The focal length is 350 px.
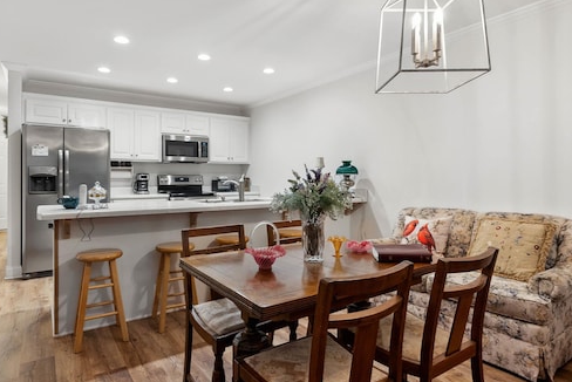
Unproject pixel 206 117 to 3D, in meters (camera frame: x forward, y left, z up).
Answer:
(5.88, 1.35, 1.25)

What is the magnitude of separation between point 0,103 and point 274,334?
660 centimetres

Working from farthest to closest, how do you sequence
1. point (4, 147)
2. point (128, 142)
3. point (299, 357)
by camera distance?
point (4, 147)
point (128, 142)
point (299, 357)

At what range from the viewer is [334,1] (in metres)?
2.65

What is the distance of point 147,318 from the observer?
3.03 meters

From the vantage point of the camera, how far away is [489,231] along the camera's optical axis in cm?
294

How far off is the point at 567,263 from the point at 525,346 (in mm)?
671

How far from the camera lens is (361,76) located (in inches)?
169

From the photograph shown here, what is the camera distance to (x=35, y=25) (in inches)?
112

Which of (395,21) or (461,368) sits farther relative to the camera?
(395,21)

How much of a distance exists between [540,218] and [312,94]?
10.2ft

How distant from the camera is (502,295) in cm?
237

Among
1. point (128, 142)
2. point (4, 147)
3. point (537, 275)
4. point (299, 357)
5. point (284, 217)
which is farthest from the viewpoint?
point (4, 147)

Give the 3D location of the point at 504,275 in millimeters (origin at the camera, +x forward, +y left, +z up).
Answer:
(2703, -1561, -602)

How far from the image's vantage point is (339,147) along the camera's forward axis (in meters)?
4.61

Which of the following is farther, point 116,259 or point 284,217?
point 284,217

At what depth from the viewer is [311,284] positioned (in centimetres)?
154

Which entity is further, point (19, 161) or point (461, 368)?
point (19, 161)

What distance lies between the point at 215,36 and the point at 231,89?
6.44ft

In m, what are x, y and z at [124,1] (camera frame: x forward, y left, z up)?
(2.52, 1.22, 1.43)

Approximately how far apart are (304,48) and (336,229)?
211 cm

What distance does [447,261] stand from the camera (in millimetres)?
1397

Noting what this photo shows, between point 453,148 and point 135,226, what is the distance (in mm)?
2990
